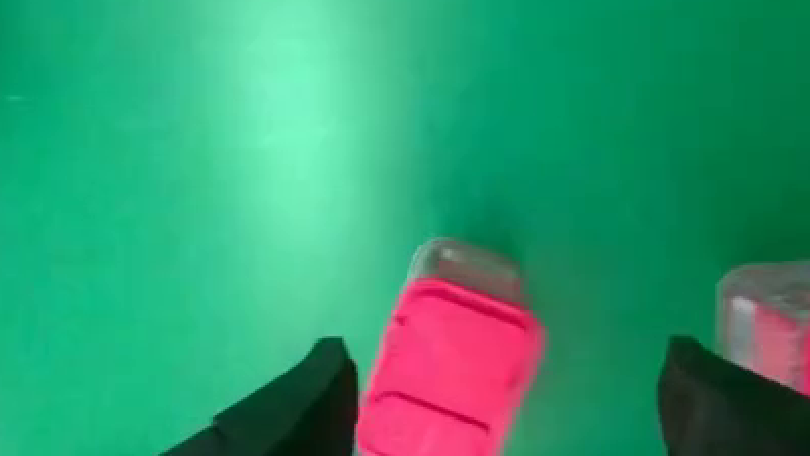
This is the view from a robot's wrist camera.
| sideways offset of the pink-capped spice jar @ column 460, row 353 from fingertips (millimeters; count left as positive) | +6 |
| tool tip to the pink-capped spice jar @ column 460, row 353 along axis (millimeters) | 86 |
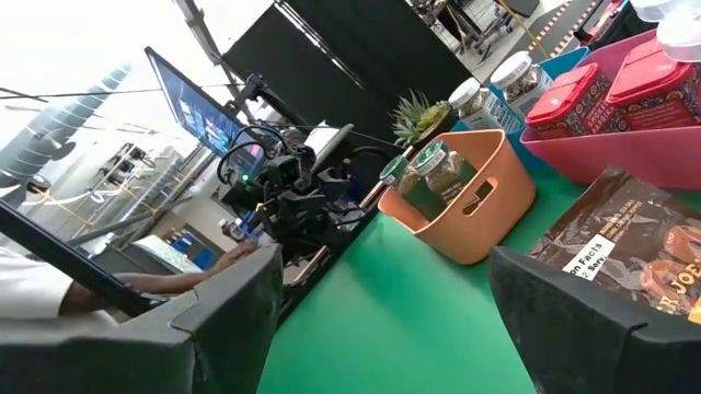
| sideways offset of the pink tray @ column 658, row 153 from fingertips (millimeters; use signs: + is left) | -214 |
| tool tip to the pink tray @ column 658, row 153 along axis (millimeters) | 162 |
